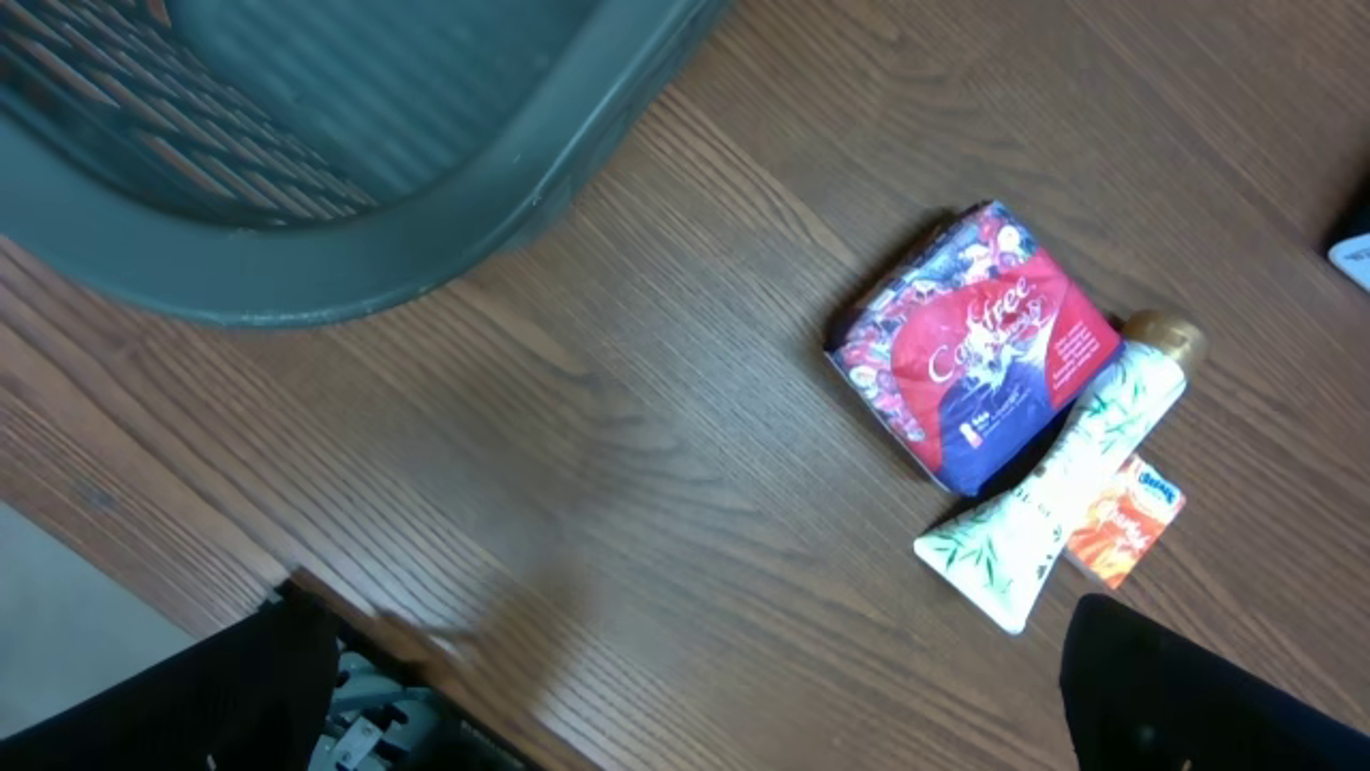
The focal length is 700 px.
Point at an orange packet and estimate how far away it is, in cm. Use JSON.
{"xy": [1139, 504], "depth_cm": 42.5}
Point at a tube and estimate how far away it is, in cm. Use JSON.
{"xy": [992, 549], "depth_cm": 40.3}
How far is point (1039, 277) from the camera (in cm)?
38.4
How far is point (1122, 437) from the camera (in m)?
0.41
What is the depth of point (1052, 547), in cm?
40.2
